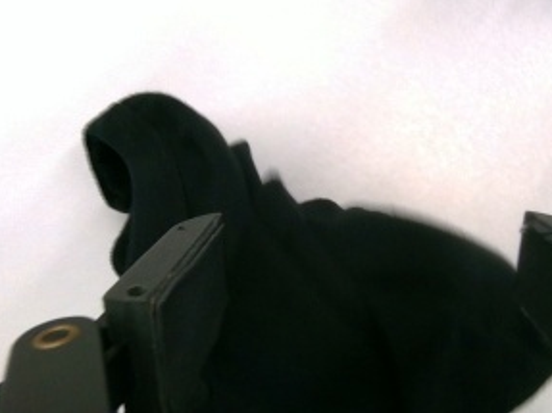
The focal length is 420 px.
From the camera, how far is the spot at pixel x=522, y=45? Tell me briefly. Answer: The camera is separated from the spot at pixel x=522, y=45 by 24.0 centimeters.
Along the viewing direction, how far away is the cloth at x=343, y=321? Tell me briefly. Answer: The estimated depth of the cloth at x=343, y=321 from the camera is 17.8 centimeters.
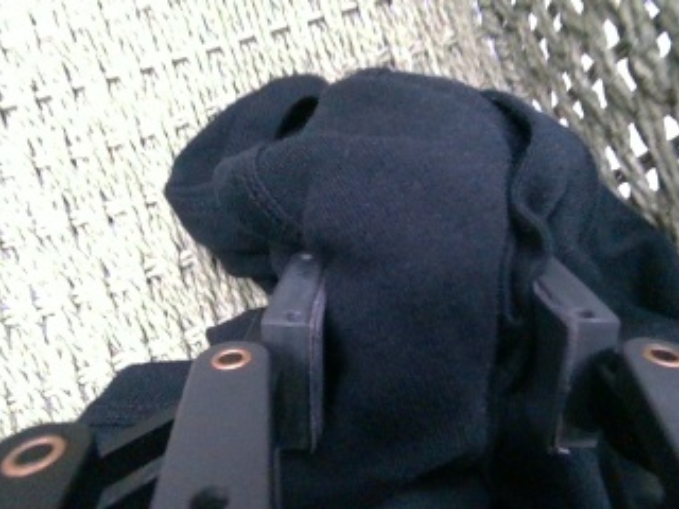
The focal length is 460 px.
From the camera, how far is the dark cloth at x=419, y=232? Tell me briefly. Answer: The camera is separated from the dark cloth at x=419, y=232 by 8.1 centimeters.
Along the viewing direction, how far away is the spot at pixel x=306, y=376? Tell me briefly. Answer: The estimated depth of the spot at pixel x=306, y=376 from the camera is 7.5 centimeters.
